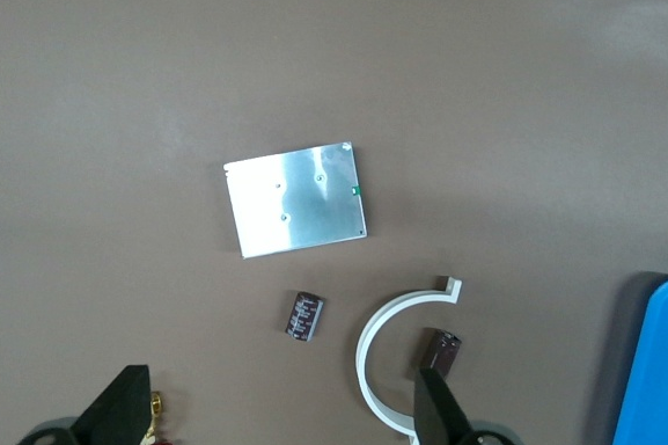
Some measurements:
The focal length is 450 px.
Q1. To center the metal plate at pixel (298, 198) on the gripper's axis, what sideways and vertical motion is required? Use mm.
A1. 3 mm left, then 60 mm up

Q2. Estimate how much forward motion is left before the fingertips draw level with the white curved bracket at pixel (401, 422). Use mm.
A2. 326 mm

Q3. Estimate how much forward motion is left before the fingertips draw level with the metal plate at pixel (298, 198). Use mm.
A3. 300 mm

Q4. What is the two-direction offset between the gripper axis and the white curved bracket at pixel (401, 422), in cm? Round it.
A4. 11 cm right, then 19 cm down

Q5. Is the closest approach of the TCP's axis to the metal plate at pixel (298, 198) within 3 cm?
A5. nope

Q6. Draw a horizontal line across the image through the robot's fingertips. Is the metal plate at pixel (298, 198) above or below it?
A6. above

